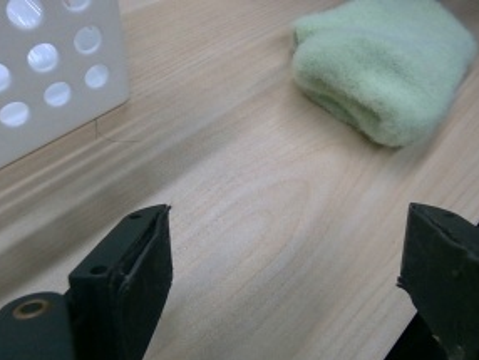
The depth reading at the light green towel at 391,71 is 15 cm.
